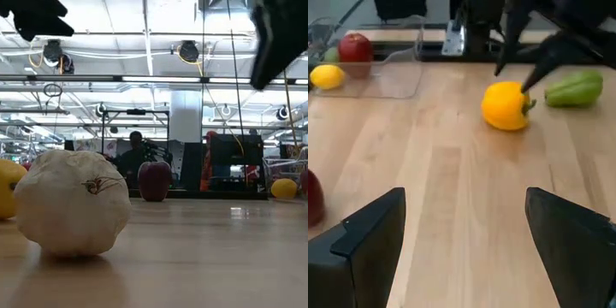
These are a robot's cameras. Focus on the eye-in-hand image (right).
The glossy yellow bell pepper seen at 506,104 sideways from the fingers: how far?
My estimate is 96 millimeters to the right.
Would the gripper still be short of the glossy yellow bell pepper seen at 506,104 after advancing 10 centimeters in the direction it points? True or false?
True
